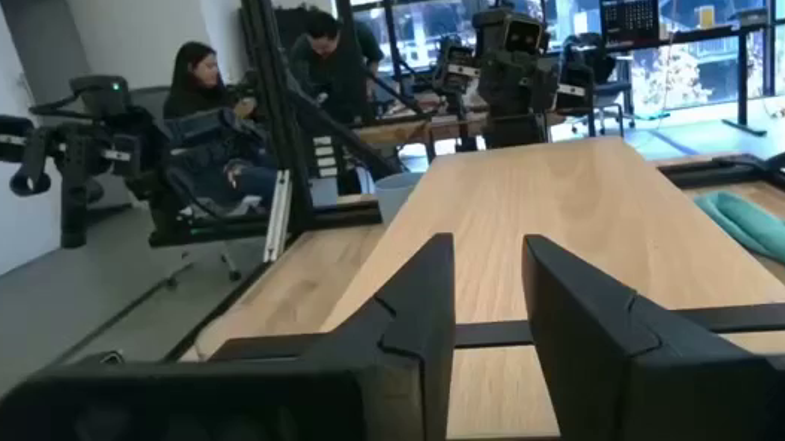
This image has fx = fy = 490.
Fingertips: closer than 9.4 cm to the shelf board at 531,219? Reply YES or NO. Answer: NO.
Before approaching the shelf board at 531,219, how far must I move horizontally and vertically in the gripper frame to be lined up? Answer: Right by 3.9 cm, down by 8.1 cm.
